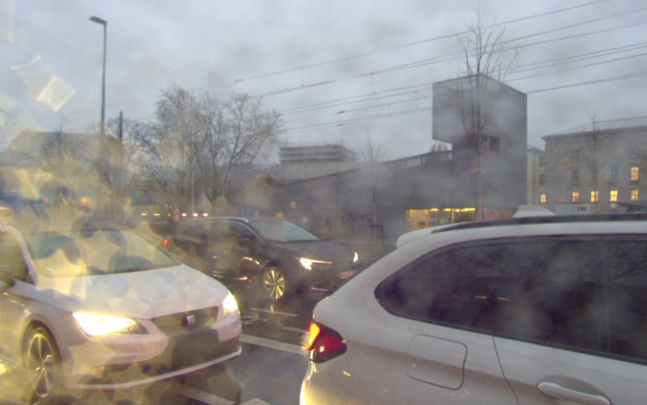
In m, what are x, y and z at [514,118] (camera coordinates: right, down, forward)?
(17.56, -7.48, 47.05)

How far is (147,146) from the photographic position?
2834 inches

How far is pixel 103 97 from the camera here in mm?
19707

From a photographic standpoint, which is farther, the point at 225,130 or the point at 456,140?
the point at 225,130

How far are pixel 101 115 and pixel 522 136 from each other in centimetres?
3939

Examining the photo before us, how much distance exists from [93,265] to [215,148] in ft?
220

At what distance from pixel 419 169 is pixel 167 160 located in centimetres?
3492

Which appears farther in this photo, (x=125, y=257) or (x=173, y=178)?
(x=173, y=178)

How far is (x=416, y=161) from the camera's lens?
46.4 m

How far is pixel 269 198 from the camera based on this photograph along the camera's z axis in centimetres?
6028

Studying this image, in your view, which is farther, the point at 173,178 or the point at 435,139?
the point at 173,178

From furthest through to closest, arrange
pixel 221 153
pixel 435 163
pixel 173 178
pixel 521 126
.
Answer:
pixel 221 153, pixel 173 178, pixel 521 126, pixel 435 163

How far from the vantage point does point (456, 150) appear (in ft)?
156

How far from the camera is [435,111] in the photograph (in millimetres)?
45203

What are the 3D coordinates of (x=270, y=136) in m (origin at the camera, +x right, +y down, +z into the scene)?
(-8.02, -9.77, 78.66)

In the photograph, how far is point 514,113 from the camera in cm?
4704

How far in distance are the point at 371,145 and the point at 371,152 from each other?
13.7 inches

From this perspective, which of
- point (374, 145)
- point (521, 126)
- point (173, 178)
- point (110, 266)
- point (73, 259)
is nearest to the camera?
point (110, 266)

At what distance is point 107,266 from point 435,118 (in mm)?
41819

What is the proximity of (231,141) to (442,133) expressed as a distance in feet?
119

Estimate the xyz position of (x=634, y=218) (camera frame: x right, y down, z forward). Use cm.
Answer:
(109, 6, 179)

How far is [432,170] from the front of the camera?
45.3 metres

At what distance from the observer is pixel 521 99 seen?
48.5 meters
